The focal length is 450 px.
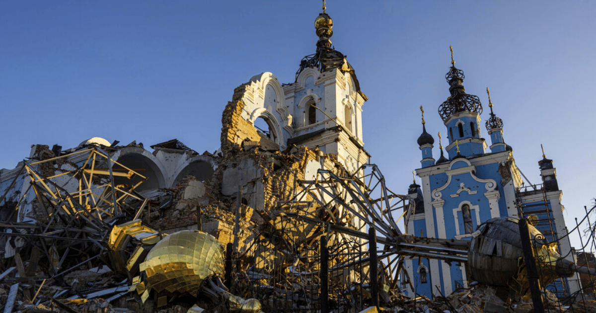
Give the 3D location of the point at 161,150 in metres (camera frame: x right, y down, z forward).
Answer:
(-7.61, -0.32, 24.81)

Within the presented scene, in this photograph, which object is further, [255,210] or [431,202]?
[431,202]

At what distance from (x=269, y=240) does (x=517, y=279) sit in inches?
285

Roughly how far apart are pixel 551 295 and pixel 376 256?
4.65m

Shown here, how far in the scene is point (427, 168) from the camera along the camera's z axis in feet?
104

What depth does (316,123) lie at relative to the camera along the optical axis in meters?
26.0

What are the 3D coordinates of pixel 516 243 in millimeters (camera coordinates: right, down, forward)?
(3771, 1506, 7703)

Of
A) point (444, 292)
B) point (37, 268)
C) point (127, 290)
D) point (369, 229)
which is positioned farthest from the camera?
point (444, 292)

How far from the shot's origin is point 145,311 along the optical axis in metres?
8.37

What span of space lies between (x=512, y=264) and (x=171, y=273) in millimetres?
6018

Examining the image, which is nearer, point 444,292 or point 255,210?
point 255,210

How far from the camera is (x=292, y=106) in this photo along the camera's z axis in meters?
27.7

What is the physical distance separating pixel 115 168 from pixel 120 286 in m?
13.8

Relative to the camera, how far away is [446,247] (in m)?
8.91

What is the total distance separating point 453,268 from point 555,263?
21.0m

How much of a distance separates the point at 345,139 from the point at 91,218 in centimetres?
1520

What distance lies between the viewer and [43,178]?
45.0ft

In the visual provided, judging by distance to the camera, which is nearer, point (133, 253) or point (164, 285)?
point (164, 285)

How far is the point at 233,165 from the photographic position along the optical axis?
16781 mm

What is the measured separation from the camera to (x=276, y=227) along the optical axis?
1402 centimetres

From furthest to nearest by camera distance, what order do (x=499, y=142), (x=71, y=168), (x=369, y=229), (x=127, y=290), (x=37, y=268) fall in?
1. (x=499, y=142)
2. (x=71, y=168)
3. (x=37, y=268)
4. (x=127, y=290)
5. (x=369, y=229)

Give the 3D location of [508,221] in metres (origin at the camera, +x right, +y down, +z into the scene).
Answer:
(3.87, 1.19, 8.20)

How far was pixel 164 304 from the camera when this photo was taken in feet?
26.9
